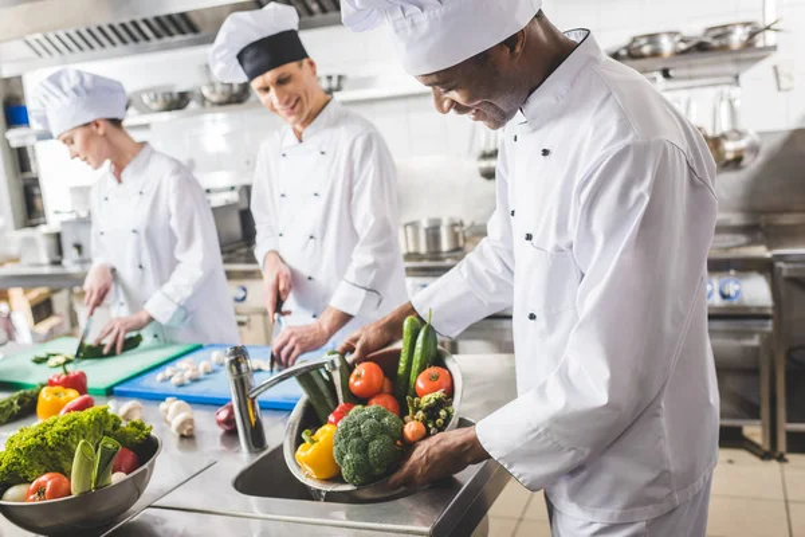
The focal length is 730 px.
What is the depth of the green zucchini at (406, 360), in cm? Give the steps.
Edge pixels: (416, 315), (400, 407)
Real size ≈ 20.0 cm
Size in pixels = √((416 − 400)² + (407 − 315)²) = 93 px
Distance from the camera = focal length × real size / size in pixels = 730 × 20.0 / 93 = 157.0 cm
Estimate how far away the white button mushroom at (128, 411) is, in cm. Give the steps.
Edge pixels: (117, 411), (143, 411)
Real size ≈ 6.1 cm
Size in pixels = 143 − 117 = 26 px
Distance from the camera = focal length × real size / size in pixels = 730 × 6.1 / 26 = 171.3 cm
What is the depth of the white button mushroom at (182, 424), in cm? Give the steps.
Edge pixels: (184, 412), (184, 437)
Real size ≈ 6.0 cm
Size in pixels = 437 − 412 = 25 px
Distance from the camera = focal length × real size / size in pixels = 730 × 6.0 / 25 = 175.2 cm
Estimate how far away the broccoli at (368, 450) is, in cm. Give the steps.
Edge pixels: (365, 405), (365, 485)
Real size ≈ 13.8 cm
Size in pixels = 485 − 405 = 80 px
Distance from the camera = focal length × real size / size in pixels = 730 × 13.8 / 80 = 125.9 cm
